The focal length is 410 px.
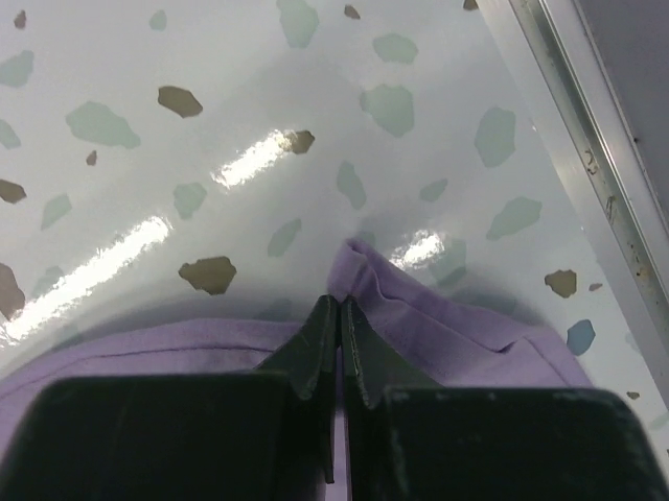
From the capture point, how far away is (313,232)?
14.3 centimetres

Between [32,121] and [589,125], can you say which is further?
[589,125]

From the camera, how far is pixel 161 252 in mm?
142

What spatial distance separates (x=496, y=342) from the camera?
0.15 meters

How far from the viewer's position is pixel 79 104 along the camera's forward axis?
12.7 centimetres

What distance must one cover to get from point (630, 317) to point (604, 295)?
37 mm

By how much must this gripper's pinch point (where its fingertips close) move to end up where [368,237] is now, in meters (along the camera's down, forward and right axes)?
(-0.025, -0.004, 0.010)

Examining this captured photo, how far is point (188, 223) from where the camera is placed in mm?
140

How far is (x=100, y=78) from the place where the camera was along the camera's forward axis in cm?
12.5

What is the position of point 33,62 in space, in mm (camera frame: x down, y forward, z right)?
(-59, 122, -93)

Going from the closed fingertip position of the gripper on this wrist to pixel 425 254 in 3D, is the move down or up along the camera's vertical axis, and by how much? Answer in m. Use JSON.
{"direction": "up", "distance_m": 0.019}

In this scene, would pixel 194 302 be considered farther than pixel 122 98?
Yes

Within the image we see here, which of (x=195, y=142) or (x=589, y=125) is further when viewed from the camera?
(x=589, y=125)

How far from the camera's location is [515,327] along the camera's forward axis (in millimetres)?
153

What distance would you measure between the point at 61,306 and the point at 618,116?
0.717 ft

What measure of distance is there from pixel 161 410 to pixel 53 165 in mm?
134

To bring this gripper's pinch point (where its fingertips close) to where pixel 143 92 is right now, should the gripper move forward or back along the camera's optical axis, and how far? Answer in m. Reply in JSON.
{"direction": "back", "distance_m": 0.023}

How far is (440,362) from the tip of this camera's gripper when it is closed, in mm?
44

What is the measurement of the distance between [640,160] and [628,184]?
4.0cm

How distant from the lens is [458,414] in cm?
3.2

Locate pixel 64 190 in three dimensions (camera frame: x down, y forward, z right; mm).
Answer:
(-22, 134, -92)

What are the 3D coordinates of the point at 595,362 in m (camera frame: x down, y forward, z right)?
(0.043, 0.167, 0.103)

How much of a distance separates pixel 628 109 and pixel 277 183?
0.16 meters

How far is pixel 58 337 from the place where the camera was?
0.492 feet

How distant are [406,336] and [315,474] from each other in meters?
0.09
